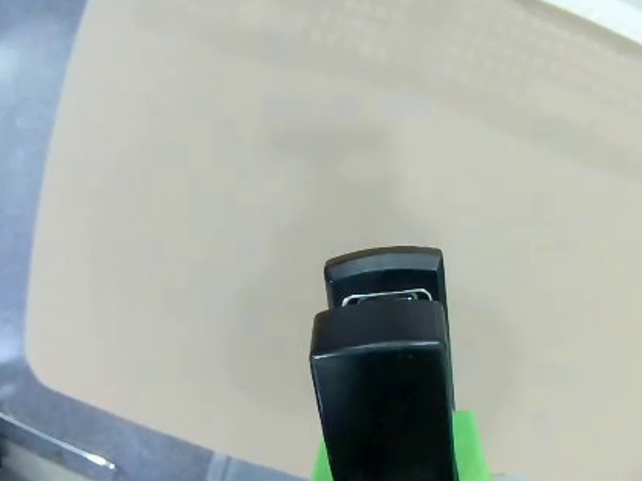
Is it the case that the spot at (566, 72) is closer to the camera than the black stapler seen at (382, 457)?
no
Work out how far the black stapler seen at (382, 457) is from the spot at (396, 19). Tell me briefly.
roughly 13.5 in
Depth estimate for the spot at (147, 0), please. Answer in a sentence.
I'd say 15.6 in.
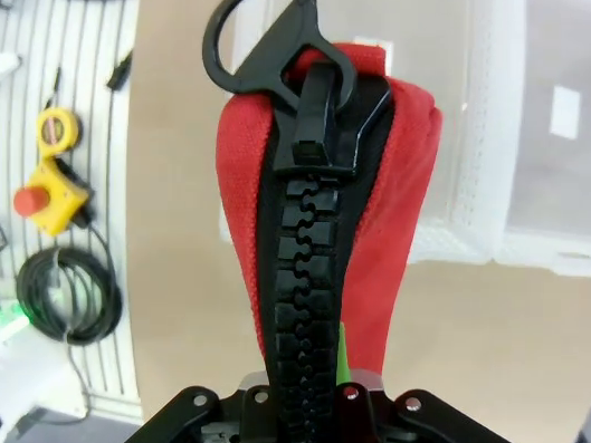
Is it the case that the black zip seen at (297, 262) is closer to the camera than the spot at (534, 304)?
yes
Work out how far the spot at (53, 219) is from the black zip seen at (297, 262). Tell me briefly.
roughly 19.0 in
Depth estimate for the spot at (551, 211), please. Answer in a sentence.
I'd say 14.2 in.
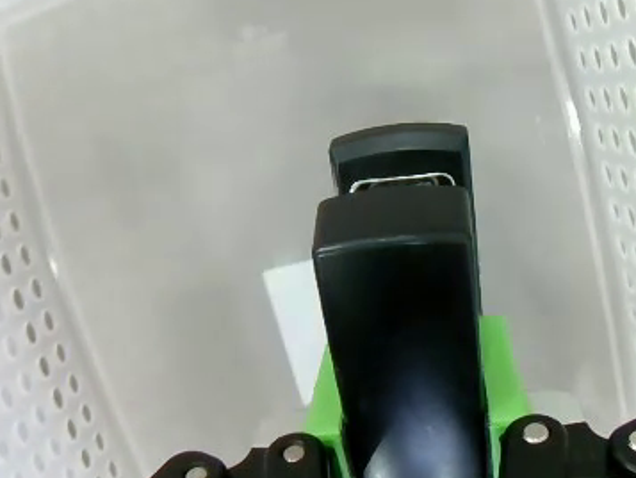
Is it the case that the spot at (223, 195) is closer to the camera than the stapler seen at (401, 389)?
no
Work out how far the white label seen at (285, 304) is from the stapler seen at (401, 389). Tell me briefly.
roughly 4.3 in
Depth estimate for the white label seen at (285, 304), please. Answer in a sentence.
I'd say 8.5 in.
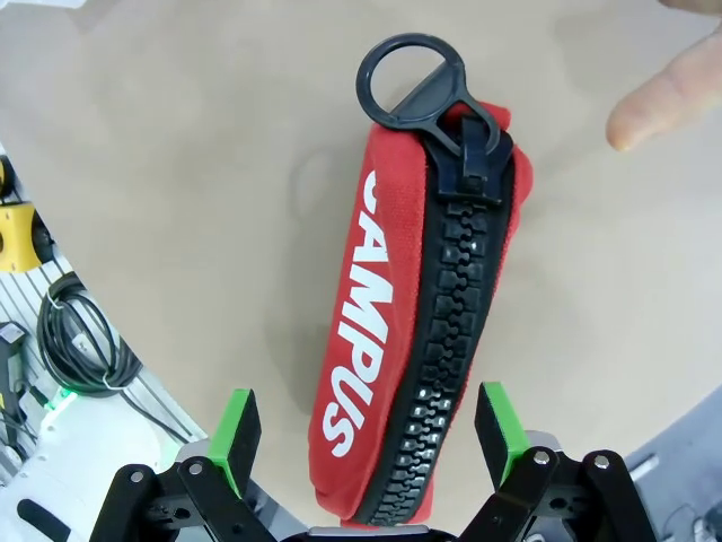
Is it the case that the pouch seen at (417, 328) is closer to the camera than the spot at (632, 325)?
yes
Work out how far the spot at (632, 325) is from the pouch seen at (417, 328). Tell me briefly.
roughly 7.6 in
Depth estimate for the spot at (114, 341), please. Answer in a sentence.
I'd say 15.3 in.
